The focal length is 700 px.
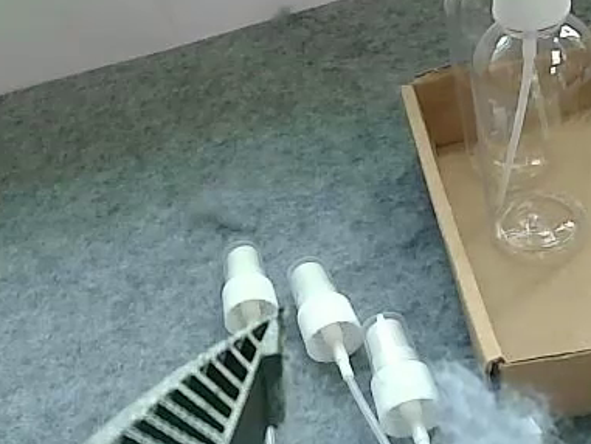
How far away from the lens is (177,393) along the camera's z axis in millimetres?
108

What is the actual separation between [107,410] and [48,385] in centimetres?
3.5

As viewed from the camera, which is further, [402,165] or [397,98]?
[397,98]

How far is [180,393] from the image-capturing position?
4.27 inches

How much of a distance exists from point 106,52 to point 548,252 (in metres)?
0.329

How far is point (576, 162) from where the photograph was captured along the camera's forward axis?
0.246m

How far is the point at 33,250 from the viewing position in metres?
0.366

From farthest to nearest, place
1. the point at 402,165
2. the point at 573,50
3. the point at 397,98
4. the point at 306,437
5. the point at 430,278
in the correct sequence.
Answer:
the point at 397,98 → the point at 402,165 → the point at 430,278 → the point at 306,437 → the point at 573,50

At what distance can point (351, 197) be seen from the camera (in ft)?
1.072

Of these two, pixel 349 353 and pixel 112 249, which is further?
pixel 112 249

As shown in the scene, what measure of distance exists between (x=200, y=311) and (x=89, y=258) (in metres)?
0.079

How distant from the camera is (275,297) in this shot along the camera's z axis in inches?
11.15

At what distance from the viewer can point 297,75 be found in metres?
0.409

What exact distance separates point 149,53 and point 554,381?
0.358 meters

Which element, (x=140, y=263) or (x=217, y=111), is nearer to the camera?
(x=140, y=263)

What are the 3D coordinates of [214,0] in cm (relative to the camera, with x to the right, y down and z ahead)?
(-5.2, -14.2, 45.4)

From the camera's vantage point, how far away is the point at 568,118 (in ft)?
0.739

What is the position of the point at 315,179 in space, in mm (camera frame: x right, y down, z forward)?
(10, -21, 343)

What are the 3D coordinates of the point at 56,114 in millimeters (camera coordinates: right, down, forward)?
(-154, -69, 454)

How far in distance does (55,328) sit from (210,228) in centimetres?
8.4

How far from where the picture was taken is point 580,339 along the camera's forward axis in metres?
0.244

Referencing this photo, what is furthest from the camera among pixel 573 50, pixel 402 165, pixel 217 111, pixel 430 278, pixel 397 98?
pixel 217 111

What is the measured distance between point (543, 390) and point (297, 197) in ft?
0.522
